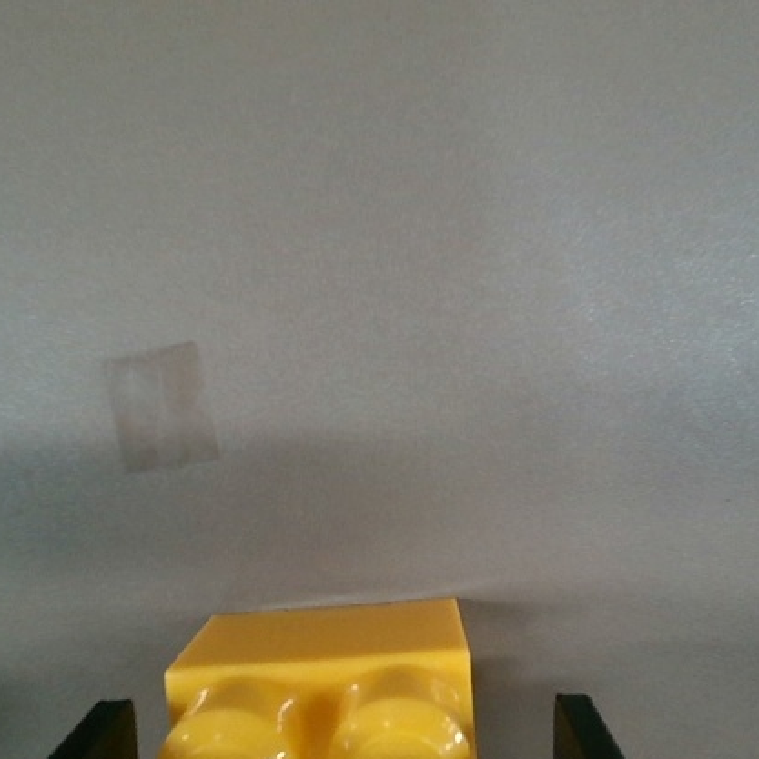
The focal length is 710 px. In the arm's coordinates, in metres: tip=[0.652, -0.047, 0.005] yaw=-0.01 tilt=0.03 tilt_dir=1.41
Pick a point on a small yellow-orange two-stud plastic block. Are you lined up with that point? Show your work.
Small yellow-orange two-stud plastic block: pixel (333, 705)
Where the gripper would land: (349, 711)
Offset right in the image ≈ -0.001 m
Offset up in the image ≈ 0.011 m
Image right, in the arm's axes = (cos(yaw), sin(yaw)) = (cos(-0.01), sin(-0.01)) = (1.000, -0.010)
Image up, in the arm's axes = (-sin(yaw), cos(yaw)) = (0.010, 1.000)
Move = offset right × image right + offset up × image up = -0.001 × (1.000, -0.010) + 0.011 × (0.010, 1.000) = (-0.001, 0.011) m
Goal = tip + move = (0.652, -0.047) + (-0.001, 0.011) = (0.651, -0.036) m
Distance to move = √((-0.001)² + 0.011²) = 0.011 m
Lined up (within 0.02 m)? 0.011 < 0.02, so yes
